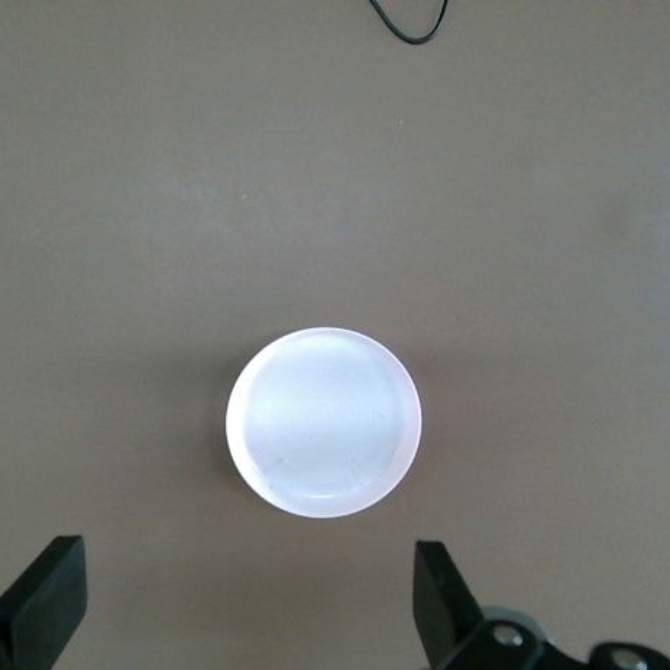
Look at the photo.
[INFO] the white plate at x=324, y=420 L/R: right
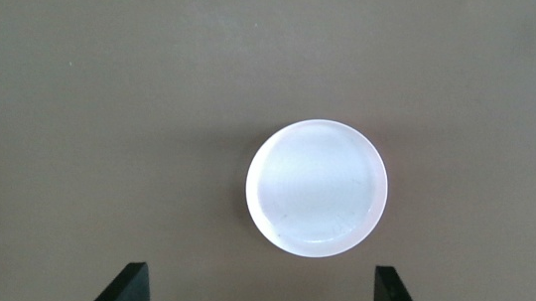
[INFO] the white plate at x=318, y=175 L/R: right
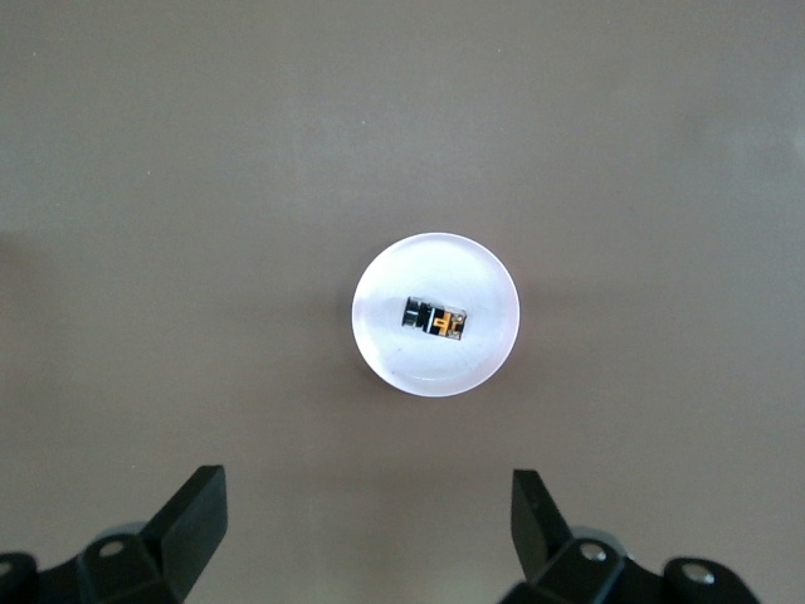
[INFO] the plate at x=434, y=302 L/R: right
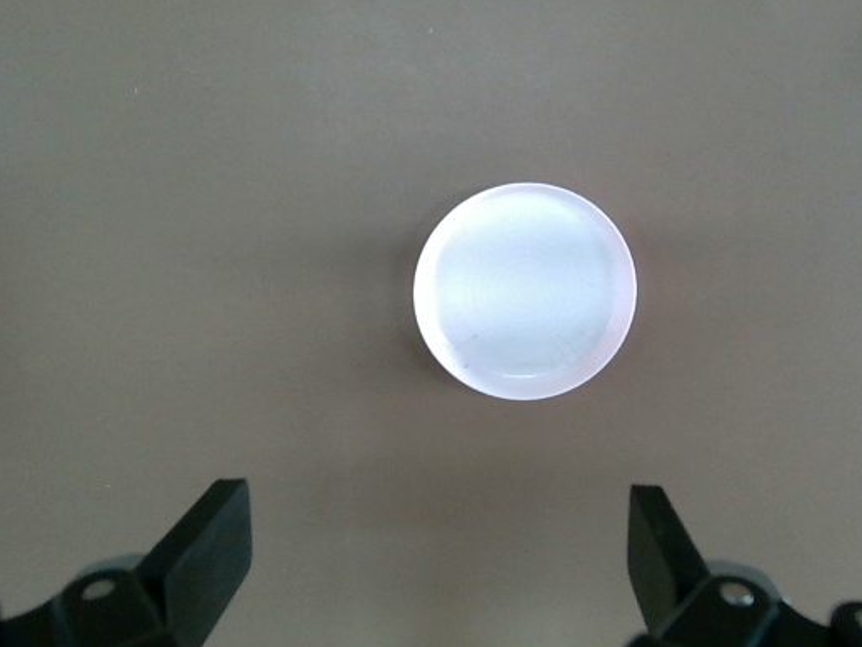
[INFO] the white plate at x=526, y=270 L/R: right
